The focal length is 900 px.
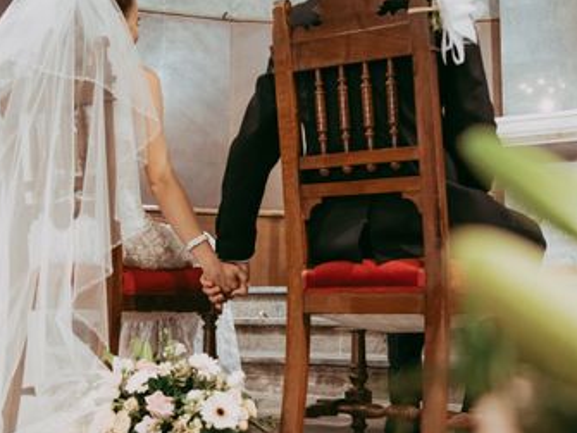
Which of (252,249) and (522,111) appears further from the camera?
(522,111)

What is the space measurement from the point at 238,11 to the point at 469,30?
24.5 ft

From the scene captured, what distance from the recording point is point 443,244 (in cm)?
246

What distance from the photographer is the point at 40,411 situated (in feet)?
8.70

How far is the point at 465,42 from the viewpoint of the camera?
2.65m

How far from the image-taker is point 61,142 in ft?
9.21

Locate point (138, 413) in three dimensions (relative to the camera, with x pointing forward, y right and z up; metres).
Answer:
(2.59, -0.43, -0.57)

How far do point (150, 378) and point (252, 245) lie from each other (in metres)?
0.63

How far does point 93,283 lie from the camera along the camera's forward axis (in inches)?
110

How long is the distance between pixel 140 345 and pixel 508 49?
639 centimetres

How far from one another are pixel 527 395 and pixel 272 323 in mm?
5250

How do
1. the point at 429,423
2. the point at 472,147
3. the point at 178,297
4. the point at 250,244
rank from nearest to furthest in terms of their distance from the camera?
the point at 472,147, the point at 429,423, the point at 250,244, the point at 178,297

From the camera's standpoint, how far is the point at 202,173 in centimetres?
960

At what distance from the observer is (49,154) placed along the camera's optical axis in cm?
279

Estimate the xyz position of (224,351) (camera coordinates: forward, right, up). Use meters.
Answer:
(4.17, -0.30, -0.62)

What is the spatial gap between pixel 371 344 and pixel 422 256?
311cm

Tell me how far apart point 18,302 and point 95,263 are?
0.26 metres

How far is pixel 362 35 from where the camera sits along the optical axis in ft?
8.41

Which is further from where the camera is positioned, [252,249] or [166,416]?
[252,249]

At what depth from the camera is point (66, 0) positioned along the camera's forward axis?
2899 millimetres

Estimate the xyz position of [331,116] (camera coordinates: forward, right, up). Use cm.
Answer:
(271, 13, 30)

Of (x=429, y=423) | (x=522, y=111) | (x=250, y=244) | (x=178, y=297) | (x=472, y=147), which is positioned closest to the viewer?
(x=472, y=147)

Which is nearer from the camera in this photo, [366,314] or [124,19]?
[366,314]
